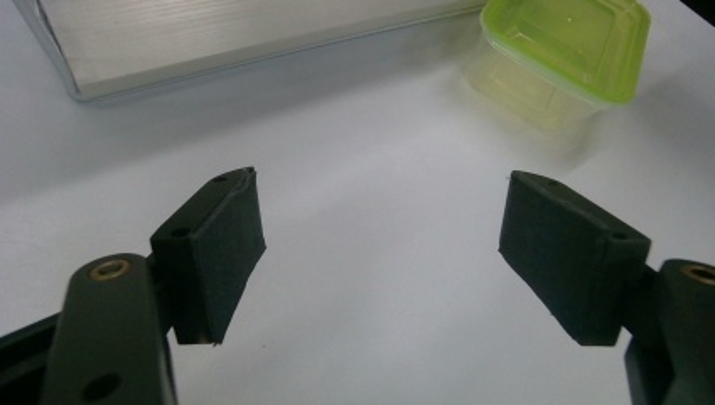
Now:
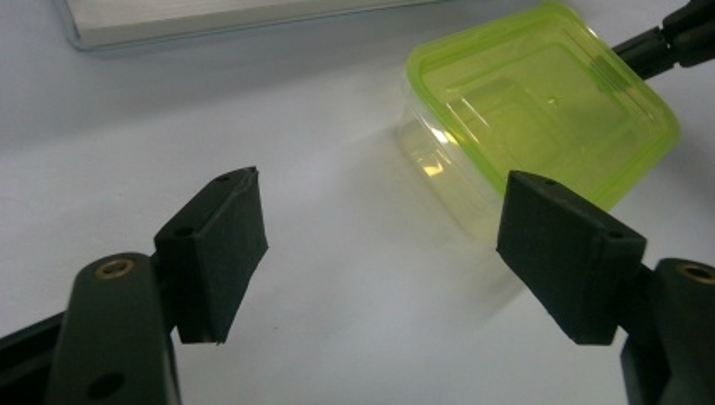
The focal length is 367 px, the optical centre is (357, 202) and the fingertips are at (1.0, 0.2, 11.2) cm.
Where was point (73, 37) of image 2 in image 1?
[73, 91]
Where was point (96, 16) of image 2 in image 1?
[93, 71]
